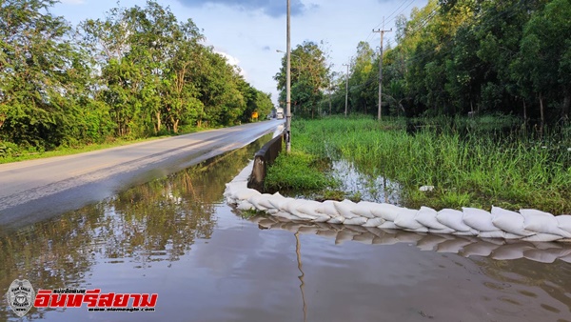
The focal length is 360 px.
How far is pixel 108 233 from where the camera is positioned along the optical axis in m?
4.84

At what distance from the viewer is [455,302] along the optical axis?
2.94 m

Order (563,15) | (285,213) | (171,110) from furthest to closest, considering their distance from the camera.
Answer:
(171,110)
(563,15)
(285,213)

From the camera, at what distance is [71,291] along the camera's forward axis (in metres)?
3.23

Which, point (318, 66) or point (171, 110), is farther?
point (318, 66)

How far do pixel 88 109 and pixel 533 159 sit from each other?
18.9m

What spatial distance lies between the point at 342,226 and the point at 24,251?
3.94 meters

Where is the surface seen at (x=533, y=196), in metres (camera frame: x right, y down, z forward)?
(3.80, 0.55, 5.52)

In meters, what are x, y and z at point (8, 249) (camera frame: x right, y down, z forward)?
(-3.30, 1.05, 4.28)

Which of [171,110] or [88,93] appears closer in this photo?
[88,93]

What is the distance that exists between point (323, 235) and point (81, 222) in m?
3.60

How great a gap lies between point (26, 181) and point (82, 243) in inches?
214

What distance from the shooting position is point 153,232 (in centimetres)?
486

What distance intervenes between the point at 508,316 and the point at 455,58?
977 inches

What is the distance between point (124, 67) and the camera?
873 inches

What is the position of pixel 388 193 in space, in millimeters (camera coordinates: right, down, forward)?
(1897, 603, 6613)

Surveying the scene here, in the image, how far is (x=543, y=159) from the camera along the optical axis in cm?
671

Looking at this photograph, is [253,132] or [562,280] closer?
[562,280]

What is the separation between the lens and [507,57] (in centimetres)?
1983

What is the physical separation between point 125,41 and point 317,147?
17.6 metres

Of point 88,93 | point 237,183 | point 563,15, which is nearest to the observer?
point 237,183

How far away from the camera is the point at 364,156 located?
1034cm

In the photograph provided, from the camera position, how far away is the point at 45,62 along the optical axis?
14.8m
